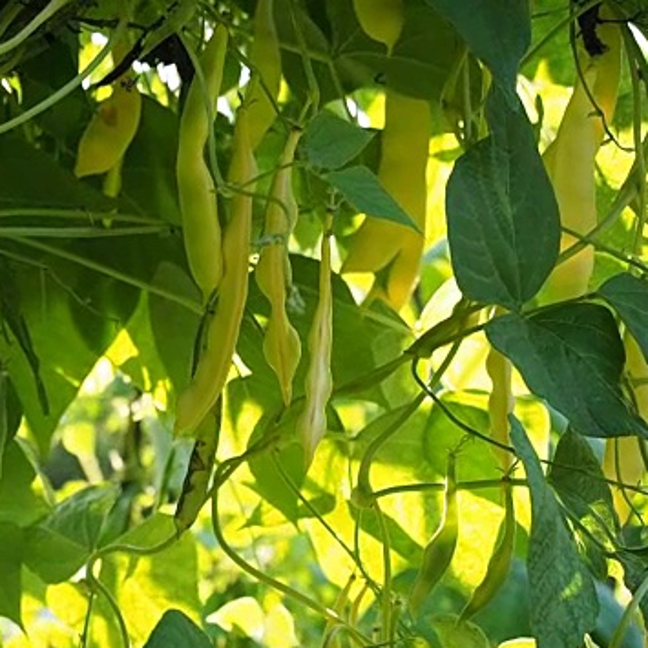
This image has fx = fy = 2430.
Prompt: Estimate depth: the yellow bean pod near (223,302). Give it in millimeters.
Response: 1117 millimeters.

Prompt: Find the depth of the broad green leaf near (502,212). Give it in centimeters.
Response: 106.6 centimeters.

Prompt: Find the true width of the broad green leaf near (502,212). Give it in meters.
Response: 0.049 meters.

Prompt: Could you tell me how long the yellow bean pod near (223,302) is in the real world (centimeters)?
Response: 14.6 centimeters.

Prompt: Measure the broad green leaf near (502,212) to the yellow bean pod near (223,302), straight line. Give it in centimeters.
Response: 13.6 centimeters.

